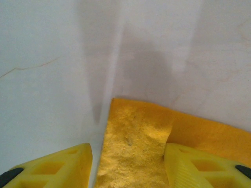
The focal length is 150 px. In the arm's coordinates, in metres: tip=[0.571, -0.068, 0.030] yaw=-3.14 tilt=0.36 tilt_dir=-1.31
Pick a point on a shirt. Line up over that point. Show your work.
Shirt: pixel (133, 133)
Going straight down, the gripper lands at: (128, 150)
Offset right in the picture ≈ 0.003 m
Offset up in the picture ≈ 0.011 m
Picture right, in the arm's axes = (cos(yaw), sin(yaw)) = (cos(-3.14), sin(-3.14)) = (-1.000, -0.002)
Picture up, in the arm's axes = (-sin(yaw), cos(yaw)) = (0.002, -1.000)
Move = offset right × picture right + offset up × picture up = 0.003 × (-1.000, -0.002) + 0.011 × (0.002, -1.000) = (-0.003, -0.011) m
Target = tip + move = (0.571, -0.068) + (-0.003, -0.011) = (0.568, -0.079) m
Length of the move = √((-0.003)² + (-0.011)²) = 0.011 m
Lined up already (within 0.02 m)? 0.011 < 0.02, so yes
